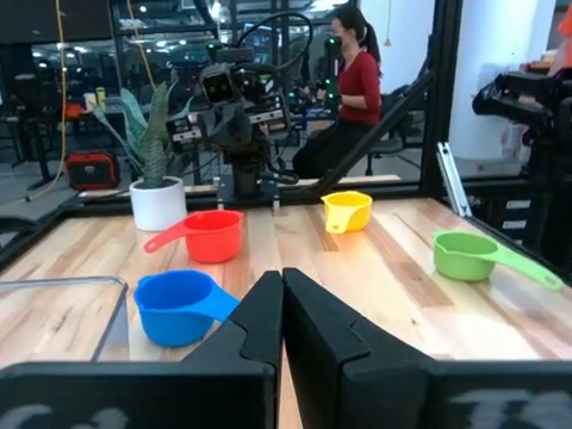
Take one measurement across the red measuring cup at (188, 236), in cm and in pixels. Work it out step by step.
Physical span ≈ 12.3 cm
Edges: (154, 236), (241, 236)
Span in the image = 241 - 154 = 87 px
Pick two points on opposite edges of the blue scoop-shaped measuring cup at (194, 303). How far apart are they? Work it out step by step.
Physical span ≈ 8.5 cm
Edges: (141, 317), (229, 295)
Span in the image = √((229 - 141)² + (317 - 295)²) = 91 px
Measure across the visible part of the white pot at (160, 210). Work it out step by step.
Physical span ≈ 9.0 cm
Edges: (132, 207), (184, 201)
Span in the image = √((184 - 132)² + (207 - 201)²) = 52 px
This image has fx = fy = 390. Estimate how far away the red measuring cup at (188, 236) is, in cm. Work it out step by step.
Depth = focal length · physical span / span in the image = 390 · 12.3 / 87 = 55.1 cm
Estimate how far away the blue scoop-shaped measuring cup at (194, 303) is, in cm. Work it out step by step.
Depth = focal length · physical span / span in the image = 390 · 8.5 / 91 = 36.4 cm
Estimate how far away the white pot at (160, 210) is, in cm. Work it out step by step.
Depth = focal length · physical span / span in the image = 390 · 9.0 / 52 = 67.5 cm
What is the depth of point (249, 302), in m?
0.082
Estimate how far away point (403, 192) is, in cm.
76.6
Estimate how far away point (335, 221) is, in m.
0.612
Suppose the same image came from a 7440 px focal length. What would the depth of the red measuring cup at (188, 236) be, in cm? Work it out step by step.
Depth = focal length · physical span / span in the image = 7440 · 12.3 / 87 = 1051.9 cm
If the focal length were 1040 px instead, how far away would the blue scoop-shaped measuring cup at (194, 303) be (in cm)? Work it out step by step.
Depth = focal length · physical span / span in the image = 1040 · 8.5 / 91 = 97.1 cm
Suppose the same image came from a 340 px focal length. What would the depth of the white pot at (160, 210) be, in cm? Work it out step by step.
Depth = focal length · physical span / span in the image = 340 · 9.0 / 52 = 58.8 cm
